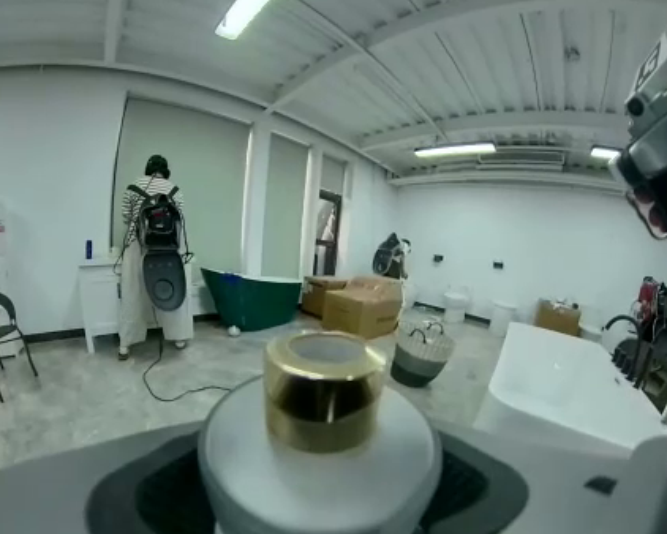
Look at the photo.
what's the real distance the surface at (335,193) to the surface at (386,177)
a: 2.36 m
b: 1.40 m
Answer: b
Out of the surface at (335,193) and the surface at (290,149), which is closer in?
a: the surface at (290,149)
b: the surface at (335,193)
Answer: a
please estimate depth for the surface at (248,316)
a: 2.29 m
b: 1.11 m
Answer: a
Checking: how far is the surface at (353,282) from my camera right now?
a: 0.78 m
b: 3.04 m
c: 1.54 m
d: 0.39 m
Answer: b
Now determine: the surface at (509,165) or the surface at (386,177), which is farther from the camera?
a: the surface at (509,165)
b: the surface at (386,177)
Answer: b
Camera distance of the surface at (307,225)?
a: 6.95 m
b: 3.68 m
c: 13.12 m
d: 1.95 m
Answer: b
